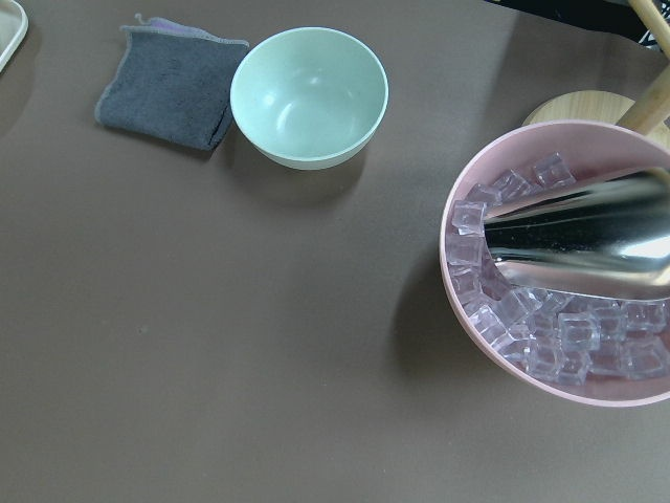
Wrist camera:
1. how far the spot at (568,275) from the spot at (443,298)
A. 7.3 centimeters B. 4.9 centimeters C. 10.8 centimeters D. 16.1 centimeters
C
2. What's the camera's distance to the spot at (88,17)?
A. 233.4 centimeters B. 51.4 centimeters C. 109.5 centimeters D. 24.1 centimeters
B
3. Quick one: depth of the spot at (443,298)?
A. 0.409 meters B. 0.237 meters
A
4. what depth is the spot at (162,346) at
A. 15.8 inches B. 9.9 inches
A
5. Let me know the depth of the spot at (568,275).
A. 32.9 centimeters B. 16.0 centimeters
A
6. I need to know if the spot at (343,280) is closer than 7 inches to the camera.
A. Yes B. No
B
